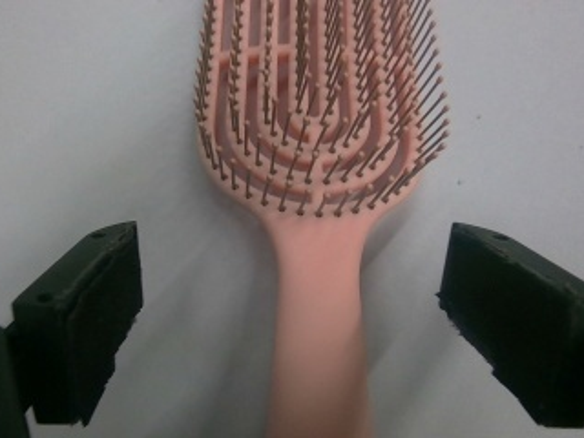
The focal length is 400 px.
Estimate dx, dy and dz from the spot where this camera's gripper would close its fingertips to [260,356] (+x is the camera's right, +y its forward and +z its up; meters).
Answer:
(-0.009, 0.003, -0.033)

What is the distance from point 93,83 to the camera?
5.31 inches

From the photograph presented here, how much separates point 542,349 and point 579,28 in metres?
0.14

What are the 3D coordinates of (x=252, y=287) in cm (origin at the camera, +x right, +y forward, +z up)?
(-1.2, 12.2, -2.1)

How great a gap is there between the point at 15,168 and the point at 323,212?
0.340ft

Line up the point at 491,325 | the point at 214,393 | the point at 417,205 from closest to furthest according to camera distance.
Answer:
the point at 491,325, the point at 214,393, the point at 417,205

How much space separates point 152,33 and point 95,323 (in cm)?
11.6

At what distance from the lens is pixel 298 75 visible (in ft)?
0.39

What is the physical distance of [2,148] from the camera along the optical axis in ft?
0.41

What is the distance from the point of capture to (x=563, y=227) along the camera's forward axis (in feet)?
0.45

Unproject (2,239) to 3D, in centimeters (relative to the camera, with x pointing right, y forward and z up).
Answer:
(-9.2, 11.8, -0.7)

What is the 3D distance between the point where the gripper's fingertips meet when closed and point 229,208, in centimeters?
2.7

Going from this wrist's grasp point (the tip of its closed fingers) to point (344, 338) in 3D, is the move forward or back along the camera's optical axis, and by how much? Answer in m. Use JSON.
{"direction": "back", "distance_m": 0.019}

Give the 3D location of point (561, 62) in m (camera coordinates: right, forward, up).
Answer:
(0.098, 0.153, 0.057)

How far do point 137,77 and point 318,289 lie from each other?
0.10 metres

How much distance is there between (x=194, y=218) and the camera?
4.95 inches

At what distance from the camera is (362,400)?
0.09 meters

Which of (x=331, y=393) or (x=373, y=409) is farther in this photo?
(x=373, y=409)

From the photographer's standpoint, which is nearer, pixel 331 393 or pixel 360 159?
pixel 331 393

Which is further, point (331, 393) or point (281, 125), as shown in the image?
point (281, 125)

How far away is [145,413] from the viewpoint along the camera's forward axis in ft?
0.36

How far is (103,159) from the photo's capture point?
128 millimetres

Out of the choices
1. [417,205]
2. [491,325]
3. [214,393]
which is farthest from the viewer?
[417,205]

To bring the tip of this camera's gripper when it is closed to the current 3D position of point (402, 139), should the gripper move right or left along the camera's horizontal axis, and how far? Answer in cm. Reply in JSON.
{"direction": "right", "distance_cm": 3.4}

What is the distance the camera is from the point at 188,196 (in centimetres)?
12.7

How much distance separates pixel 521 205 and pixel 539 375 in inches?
3.14

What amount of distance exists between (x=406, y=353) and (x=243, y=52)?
107 millimetres
